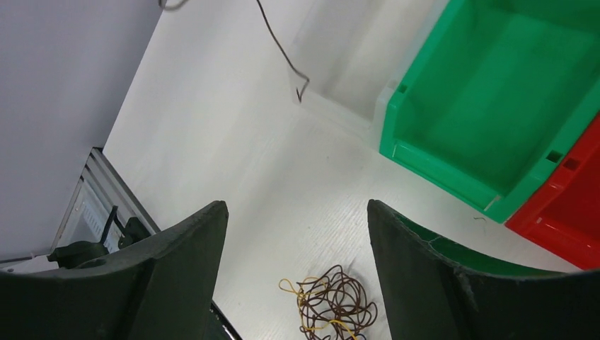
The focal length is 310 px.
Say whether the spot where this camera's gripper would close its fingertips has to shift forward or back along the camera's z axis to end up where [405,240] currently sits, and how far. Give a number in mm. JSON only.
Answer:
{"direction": "back", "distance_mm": 54}

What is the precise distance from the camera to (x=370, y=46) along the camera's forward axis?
34.5 centimetres

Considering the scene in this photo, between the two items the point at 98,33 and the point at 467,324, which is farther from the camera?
the point at 98,33

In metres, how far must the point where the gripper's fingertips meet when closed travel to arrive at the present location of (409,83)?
0.16

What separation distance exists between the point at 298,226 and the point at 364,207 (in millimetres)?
88

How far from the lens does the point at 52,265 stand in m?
0.38

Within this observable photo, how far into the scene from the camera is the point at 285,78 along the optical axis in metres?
0.40

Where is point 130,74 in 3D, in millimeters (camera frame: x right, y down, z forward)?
(-341, -196, 617)

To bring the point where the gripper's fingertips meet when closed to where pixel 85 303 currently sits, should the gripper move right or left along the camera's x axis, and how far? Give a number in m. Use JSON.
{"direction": "left", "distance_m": 0.035}

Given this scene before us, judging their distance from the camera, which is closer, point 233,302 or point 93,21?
point 233,302

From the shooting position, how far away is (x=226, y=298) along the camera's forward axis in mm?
431

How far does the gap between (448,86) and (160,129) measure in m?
0.45

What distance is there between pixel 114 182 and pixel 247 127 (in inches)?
13.23

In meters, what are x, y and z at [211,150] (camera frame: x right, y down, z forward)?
(-0.131, -0.031, 0.463)

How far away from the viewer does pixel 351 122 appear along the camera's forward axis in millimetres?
309

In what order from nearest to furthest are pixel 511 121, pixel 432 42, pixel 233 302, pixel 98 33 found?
pixel 432 42 < pixel 511 121 < pixel 233 302 < pixel 98 33

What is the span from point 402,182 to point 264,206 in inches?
7.10

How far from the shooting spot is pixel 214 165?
1.505ft

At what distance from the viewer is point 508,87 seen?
275 mm

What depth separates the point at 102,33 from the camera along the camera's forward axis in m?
0.54

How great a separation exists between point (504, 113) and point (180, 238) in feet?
0.97

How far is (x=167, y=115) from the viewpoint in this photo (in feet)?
1.72

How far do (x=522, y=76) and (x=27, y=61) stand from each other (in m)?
0.68

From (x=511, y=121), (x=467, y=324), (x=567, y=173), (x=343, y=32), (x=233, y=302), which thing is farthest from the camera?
(x=233, y=302)

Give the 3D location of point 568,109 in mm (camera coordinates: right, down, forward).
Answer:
(211, -48, 237)

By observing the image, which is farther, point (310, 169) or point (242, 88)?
point (242, 88)

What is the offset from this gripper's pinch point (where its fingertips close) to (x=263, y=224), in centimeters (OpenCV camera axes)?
(-4.5, 5.3, 25.6)
